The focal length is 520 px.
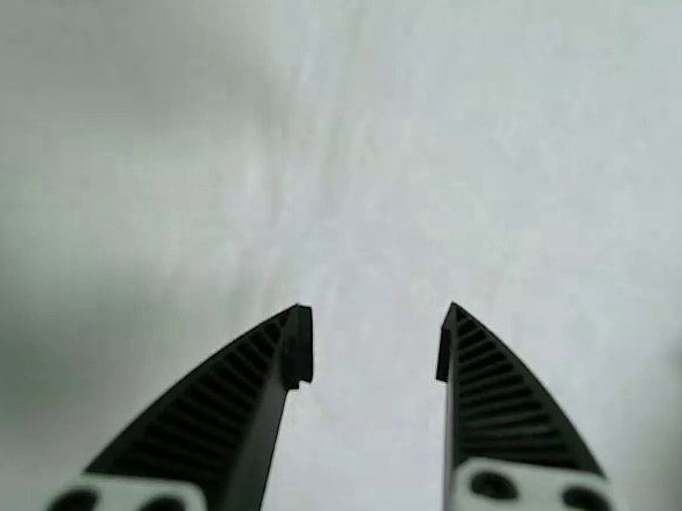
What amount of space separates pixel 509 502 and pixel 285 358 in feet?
0.19

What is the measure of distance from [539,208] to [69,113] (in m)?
0.16

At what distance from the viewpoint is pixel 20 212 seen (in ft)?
0.60

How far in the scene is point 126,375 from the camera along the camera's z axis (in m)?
0.21

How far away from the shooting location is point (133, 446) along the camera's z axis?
0.09 meters

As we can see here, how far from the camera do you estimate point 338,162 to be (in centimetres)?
17.8

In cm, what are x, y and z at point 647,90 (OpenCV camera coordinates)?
(9.9, -5.3, 16.9)

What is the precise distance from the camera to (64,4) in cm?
15.9

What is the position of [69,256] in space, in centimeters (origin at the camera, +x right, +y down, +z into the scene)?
(-9.9, 0.0, 19.0)

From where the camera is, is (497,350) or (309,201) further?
(309,201)

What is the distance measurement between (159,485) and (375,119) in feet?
0.43

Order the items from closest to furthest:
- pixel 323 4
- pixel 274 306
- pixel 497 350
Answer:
pixel 497 350, pixel 323 4, pixel 274 306

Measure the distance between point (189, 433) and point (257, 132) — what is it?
0.362 feet

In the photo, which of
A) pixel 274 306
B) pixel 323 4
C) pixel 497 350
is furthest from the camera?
pixel 274 306

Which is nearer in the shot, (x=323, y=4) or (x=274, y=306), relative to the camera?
(x=323, y=4)

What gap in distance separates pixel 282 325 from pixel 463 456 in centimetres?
5.5

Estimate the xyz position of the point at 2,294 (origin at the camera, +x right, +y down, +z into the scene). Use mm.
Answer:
(-127, 15, 196)

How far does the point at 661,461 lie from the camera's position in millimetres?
228

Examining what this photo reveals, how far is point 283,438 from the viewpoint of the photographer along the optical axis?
0.22 m

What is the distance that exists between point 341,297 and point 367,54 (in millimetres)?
86

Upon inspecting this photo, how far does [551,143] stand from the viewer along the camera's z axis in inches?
6.91

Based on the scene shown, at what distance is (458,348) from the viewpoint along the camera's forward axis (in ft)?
0.37
